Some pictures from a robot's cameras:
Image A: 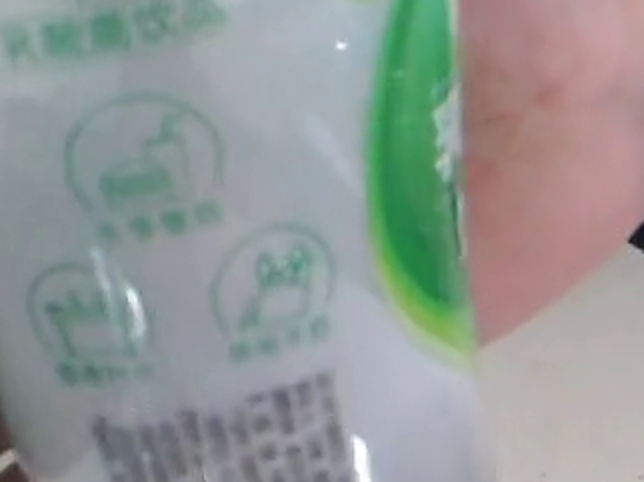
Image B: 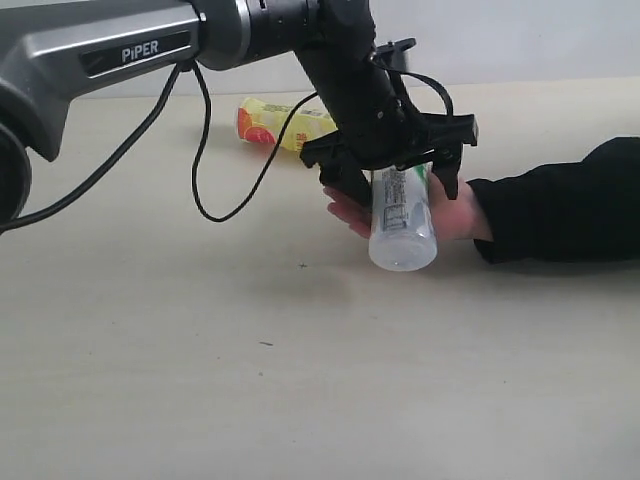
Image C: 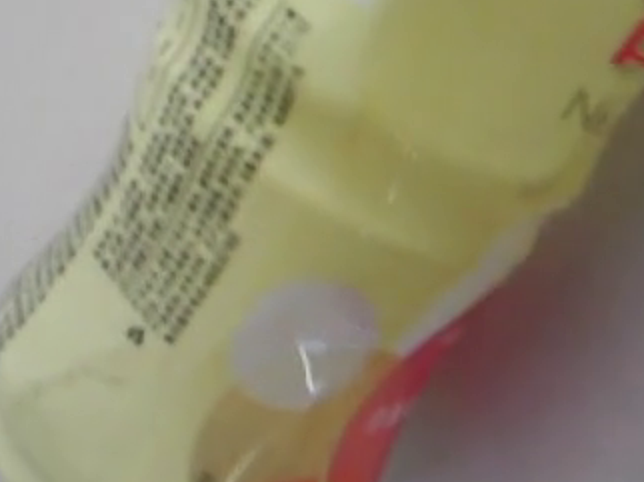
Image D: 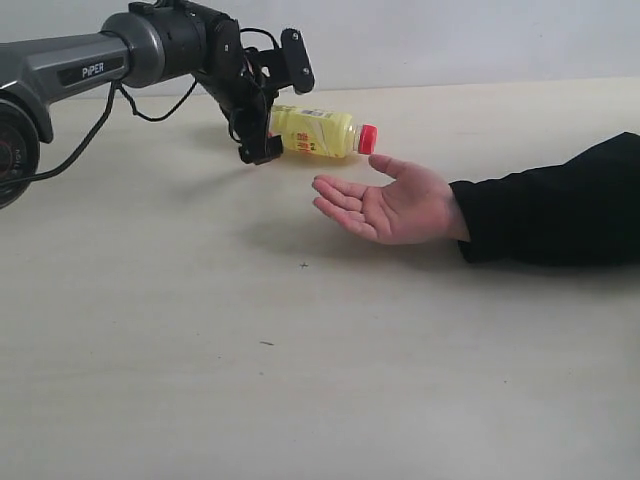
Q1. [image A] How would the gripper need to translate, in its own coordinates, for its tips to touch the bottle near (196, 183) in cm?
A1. 1.3 to the left, 3.7 up, 2.5 back

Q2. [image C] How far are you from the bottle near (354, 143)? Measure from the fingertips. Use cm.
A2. 3.1

